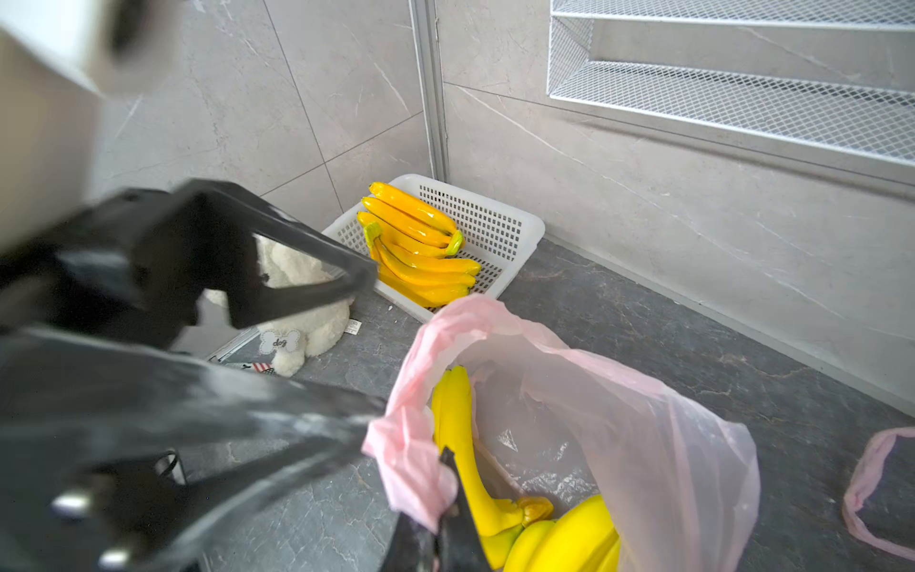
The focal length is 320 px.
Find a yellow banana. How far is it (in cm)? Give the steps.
Position in the image: (452, 265)
Endpoints: (387, 247), (477, 273)
Apparent size = √((477 − 387)² + (273 − 247)²) = 94 px
Actual size ≈ 17.7 cm
Depth = focal length × actual size ÷ apparent size = 320 × 17.7 ÷ 94 = 60.3 cm
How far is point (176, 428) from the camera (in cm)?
6.4
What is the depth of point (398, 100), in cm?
67.6
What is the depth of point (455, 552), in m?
0.06
